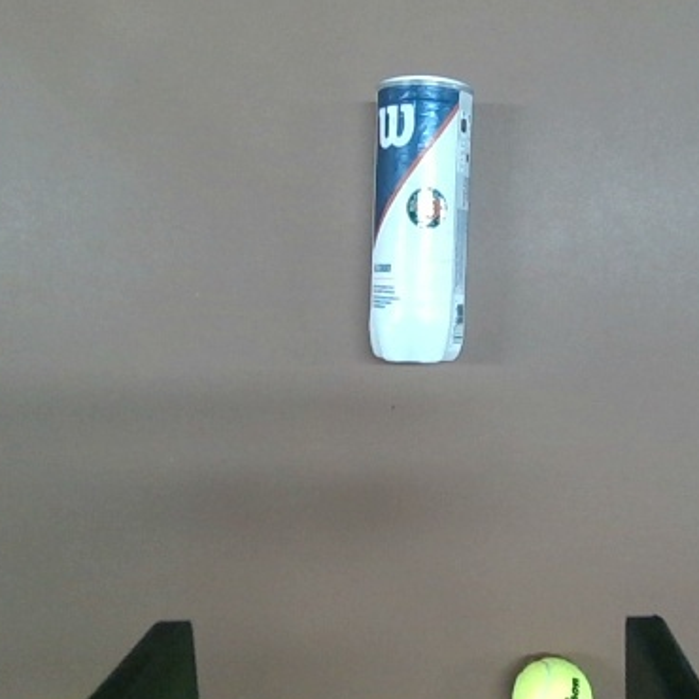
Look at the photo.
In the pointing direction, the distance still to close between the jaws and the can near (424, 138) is 15.4in.
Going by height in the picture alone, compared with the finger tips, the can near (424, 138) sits higher.
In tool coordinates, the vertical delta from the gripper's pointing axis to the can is 7.1in up.
